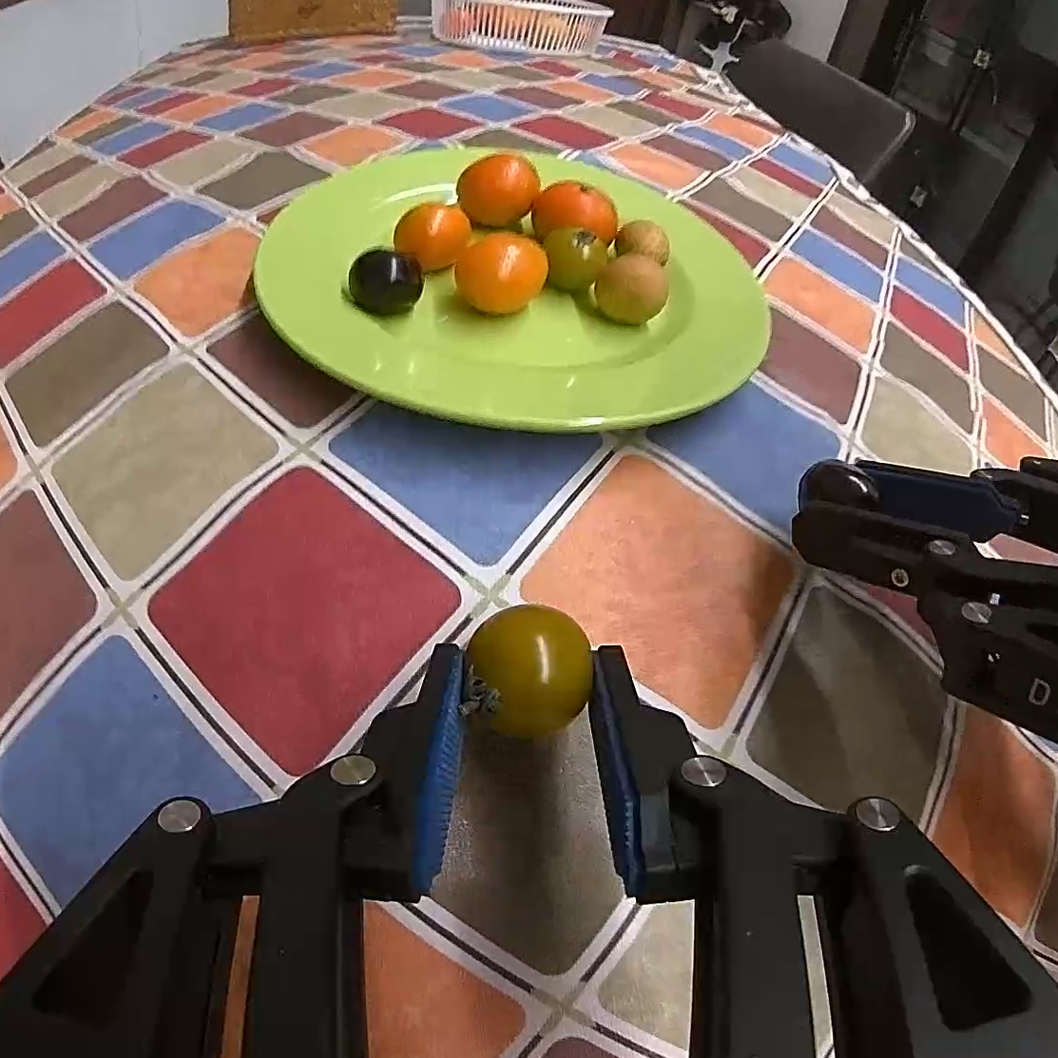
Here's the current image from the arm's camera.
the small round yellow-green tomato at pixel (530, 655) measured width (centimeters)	2.4
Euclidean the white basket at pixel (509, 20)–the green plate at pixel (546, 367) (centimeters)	70.1
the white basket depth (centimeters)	56.8
